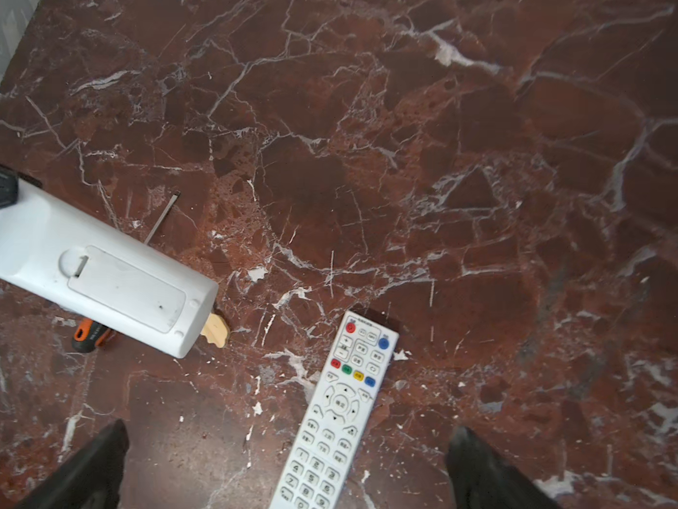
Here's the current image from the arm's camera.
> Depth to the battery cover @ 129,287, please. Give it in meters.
0.166 meters
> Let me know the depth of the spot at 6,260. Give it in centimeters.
14.3 centimeters
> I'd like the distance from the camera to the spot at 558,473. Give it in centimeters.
28.2 centimeters
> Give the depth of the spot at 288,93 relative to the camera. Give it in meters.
0.382 meters
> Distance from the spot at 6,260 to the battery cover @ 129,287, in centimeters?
6.2 centimeters
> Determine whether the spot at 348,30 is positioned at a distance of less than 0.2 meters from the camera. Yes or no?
no
